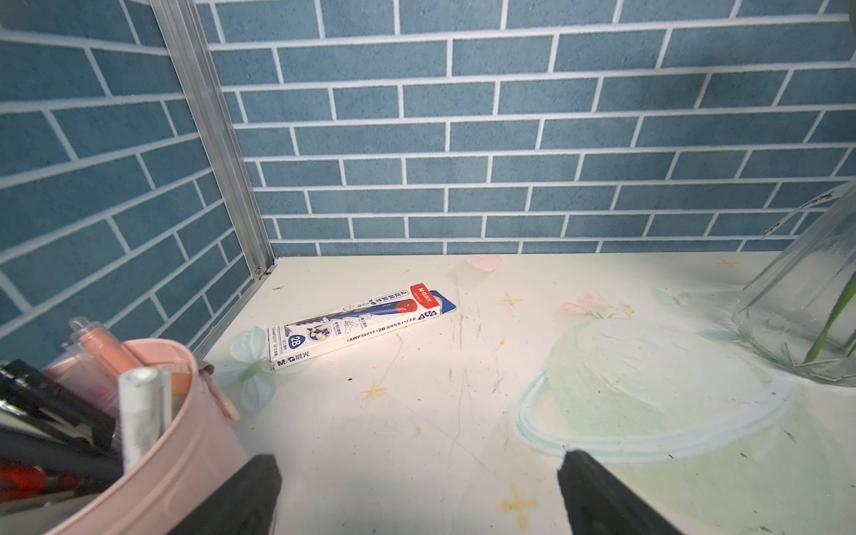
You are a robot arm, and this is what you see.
Q1. What is the distance between the camera and the pencil box (cm)?
A1. 30.4

Q2. From end to end, how long is the pencil box (cm)?
A2. 19.5

